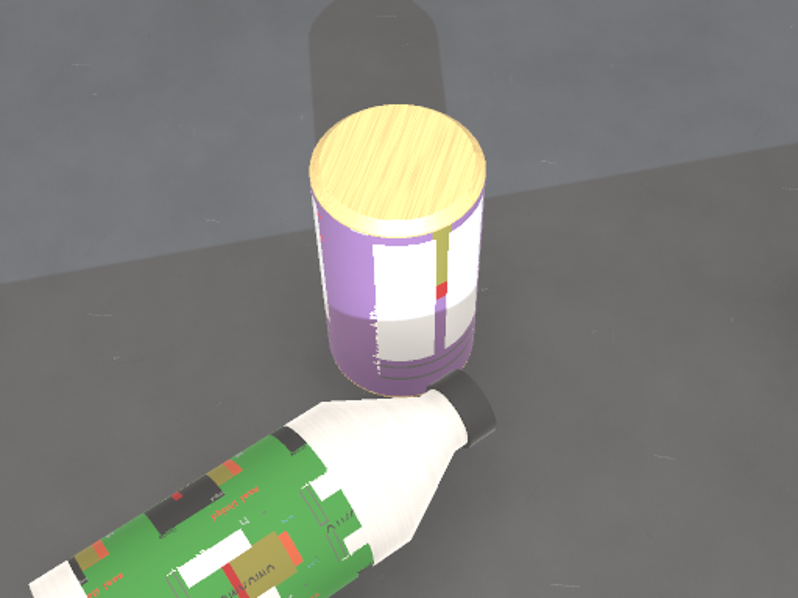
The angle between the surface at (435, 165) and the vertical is 90°.
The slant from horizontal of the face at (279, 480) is 3°.
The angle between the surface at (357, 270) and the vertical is 0°.
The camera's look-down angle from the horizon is 55°.
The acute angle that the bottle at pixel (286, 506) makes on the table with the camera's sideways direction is 36°.
